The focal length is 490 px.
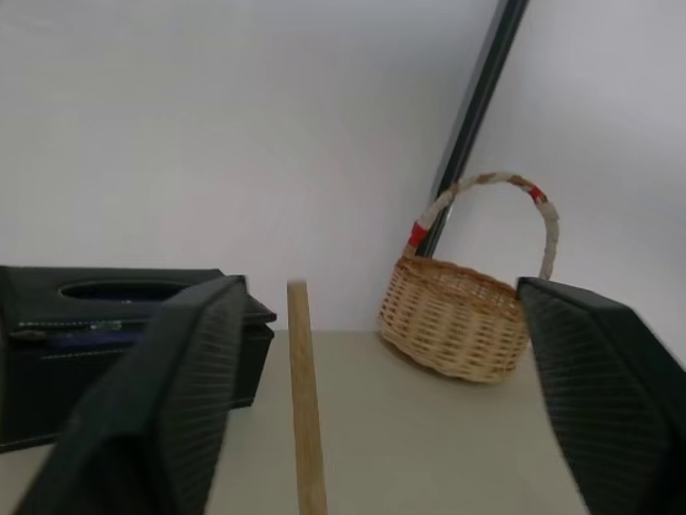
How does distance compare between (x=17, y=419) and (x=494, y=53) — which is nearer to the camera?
(x=17, y=419)

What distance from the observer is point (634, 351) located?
6.9 cm

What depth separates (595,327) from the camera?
0.246 ft

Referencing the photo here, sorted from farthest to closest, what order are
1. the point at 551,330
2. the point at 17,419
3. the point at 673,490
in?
1. the point at 17,419
2. the point at 551,330
3. the point at 673,490

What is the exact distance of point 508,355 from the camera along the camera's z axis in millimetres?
591

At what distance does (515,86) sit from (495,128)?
0.069m

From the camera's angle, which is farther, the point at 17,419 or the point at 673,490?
the point at 17,419

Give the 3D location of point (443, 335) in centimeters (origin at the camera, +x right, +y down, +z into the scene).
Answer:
(11.7, 9.1, 56.6)

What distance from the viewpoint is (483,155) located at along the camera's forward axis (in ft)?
2.560

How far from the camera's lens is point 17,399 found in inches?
12.47

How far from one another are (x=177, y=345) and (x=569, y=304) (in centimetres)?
6.3

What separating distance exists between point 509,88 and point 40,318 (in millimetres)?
700

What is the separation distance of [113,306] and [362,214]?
515mm

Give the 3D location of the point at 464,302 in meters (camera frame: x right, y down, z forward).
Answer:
(0.140, 0.052, 0.562)

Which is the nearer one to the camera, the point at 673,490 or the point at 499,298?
the point at 673,490

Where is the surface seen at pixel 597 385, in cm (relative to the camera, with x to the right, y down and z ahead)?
(3.8, 1.9, 7.3)

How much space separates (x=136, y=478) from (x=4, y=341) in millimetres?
314

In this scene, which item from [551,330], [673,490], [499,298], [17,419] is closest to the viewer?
[673,490]

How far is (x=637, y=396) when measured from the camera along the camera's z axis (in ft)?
0.212

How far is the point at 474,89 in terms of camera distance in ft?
2.585

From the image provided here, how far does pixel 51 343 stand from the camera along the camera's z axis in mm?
321

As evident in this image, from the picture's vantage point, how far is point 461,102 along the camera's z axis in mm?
806
